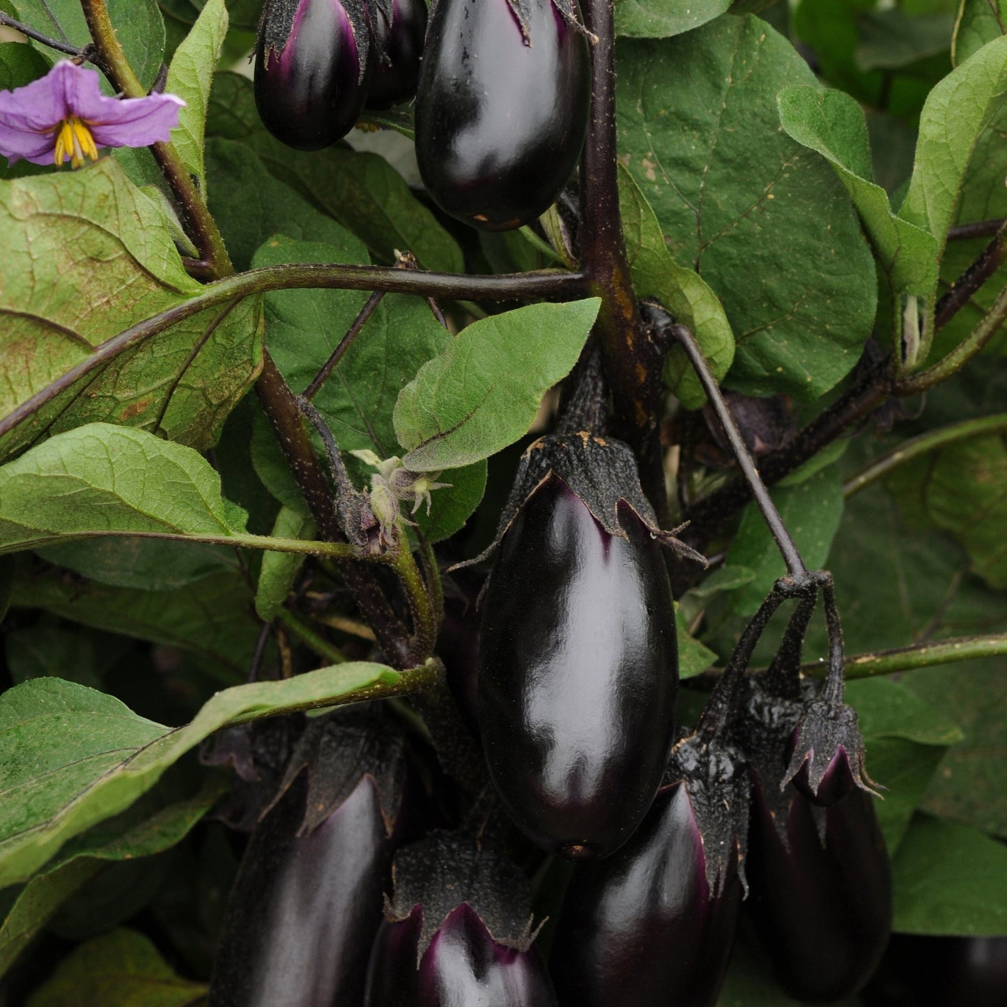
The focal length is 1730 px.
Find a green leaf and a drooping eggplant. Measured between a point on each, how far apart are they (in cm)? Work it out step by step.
Green leaf: pixel (749, 201), depth: about 50.2 cm
Drooping eggplant: pixel (578, 649), depth: about 42.4 cm
Gap across the image: about 13.4 cm
Depth gap = 50.2 - 42.4 = 7.8 cm
Straight-line distance = sqrt(gap across the image^2 + depth gap^2) = sqrt(13.4^2 + 7.8^2) = 15.5 cm
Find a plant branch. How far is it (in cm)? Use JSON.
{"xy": [741, 452], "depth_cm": 46.8}
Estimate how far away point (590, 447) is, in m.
0.461
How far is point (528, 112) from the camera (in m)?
0.406
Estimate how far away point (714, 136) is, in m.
0.502
